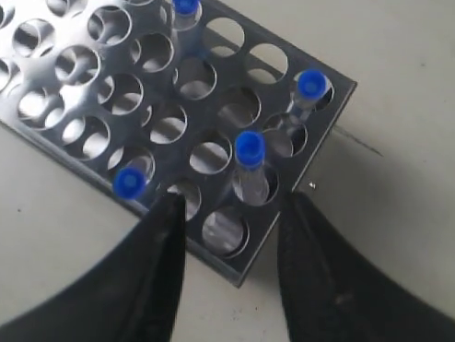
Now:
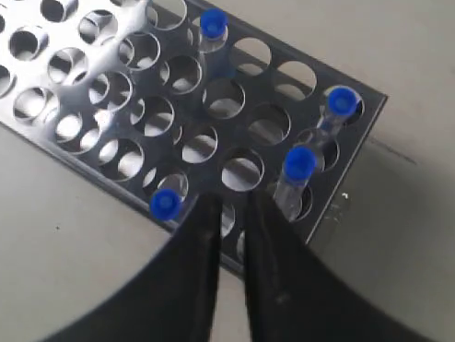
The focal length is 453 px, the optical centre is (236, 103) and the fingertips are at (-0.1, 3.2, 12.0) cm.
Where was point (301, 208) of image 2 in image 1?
[268, 195]
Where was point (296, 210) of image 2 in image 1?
[263, 196]
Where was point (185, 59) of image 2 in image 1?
[157, 39]
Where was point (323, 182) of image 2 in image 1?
[290, 168]
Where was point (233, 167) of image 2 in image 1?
[201, 151]
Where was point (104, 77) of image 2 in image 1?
[72, 53]
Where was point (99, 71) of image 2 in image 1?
[67, 45]
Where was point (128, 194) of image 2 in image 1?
[92, 174]
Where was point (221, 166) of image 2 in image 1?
[189, 149]
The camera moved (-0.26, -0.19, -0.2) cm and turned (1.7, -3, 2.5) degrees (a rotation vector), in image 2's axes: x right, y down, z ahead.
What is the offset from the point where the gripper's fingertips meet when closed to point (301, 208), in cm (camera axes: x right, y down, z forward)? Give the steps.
Match in image 1: (268, 195)
Lens distortion: small
Corrected for the turn = (268, 195) rotated by (-1.7, 3, -2.5) degrees = (297, 208)
Parallax in x = 297 - 301 = -4 px, too small to triangulate
Depth by eye ~ 20.4 cm
Right of the camera = (x - centre x) * depth / focal length = (301 - 236) * 20.4 / 453 = 2.9 cm
Down from the camera = (y - centre y) * depth / focal length = (208 - 103) * 20.4 / 453 = 4.7 cm
From the fingertips = (right, down, depth) - fingertips = (2.9, 4.7, 20.4) - (-0.1, 3.2, 12.0) = (3.0, 1.5, 8.4) cm
Between the fingers? no
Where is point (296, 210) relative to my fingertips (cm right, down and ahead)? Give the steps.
Match in image 1: (263, 196)
Lens distortion: small
Corrected for the turn = (263, 196) rotated by (-1.7, 3, -2.5) degrees = (292, 209)
Parallax in x = 292 - 296 = -4 px, too small to triangulate
Depth by eye ~ 20.3 cm
Right of the camera = (x - centre x) * depth / focal length = (296 - 236) * 20.3 / 453 = 2.7 cm
Down from the camera = (y - centre y) * depth / focal length = (210 - 103) * 20.3 / 453 = 4.8 cm
From the fingertips = (right, down, depth) - fingertips = (2.7, 4.8, 20.3) - (-0.1, 3.2, 12.0) = (2.8, 1.6, 8.3) cm
Between the fingers? no
